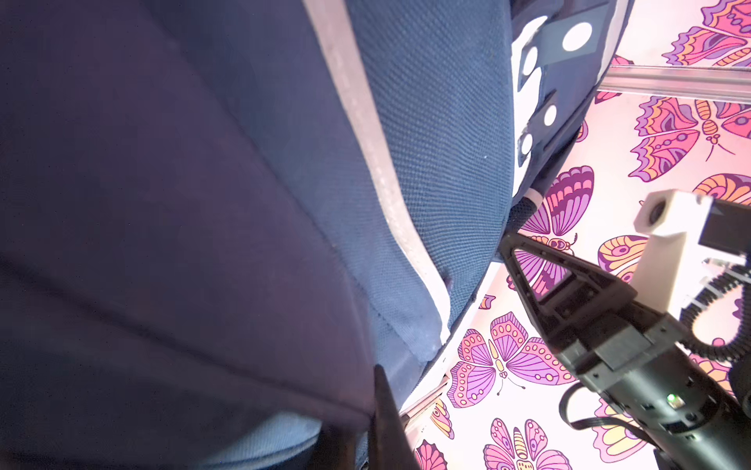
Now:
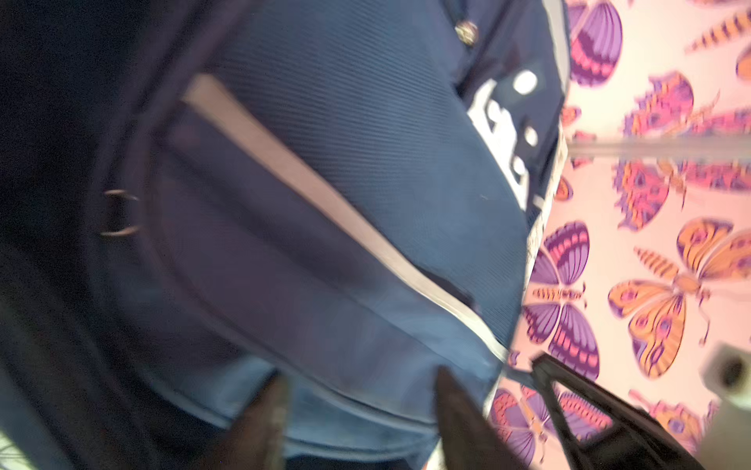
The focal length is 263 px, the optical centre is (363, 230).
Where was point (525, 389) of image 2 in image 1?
[495, 332]
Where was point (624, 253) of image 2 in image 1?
[627, 205]
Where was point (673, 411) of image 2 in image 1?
hidden
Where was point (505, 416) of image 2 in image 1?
moved
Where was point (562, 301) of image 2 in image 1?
hidden
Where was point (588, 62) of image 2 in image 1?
out of view
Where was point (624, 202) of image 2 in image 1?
[642, 148]
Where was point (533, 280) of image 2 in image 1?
[523, 227]
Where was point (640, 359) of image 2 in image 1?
hidden
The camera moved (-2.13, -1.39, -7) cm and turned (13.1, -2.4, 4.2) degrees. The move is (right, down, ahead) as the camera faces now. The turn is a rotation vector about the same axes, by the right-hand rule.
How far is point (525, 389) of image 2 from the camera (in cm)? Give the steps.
Same point in image 1: (495, 332)
Lens distortion: small, but non-square pixels can throw off triangulation
Estimated depth ~ 60.7 cm
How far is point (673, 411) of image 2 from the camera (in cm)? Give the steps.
Same point in image 1: hidden, so can't triangulate
Estimated depth ~ 46.6 cm
